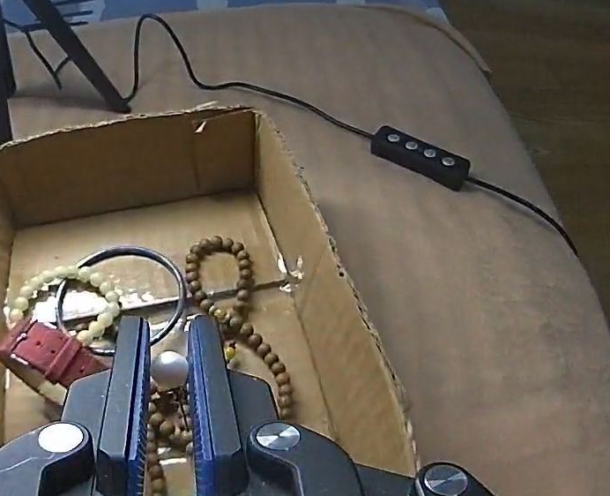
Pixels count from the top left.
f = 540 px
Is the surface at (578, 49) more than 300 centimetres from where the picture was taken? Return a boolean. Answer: false
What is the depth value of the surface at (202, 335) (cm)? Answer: approx. 11.3 centimetres
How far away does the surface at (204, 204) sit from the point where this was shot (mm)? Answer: approx. 323 millimetres
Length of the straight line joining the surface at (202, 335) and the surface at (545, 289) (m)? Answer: approx. 0.255 metres
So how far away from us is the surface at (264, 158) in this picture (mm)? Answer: approx. 301 millimetres
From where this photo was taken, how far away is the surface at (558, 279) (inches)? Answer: approx. 12.3 inches
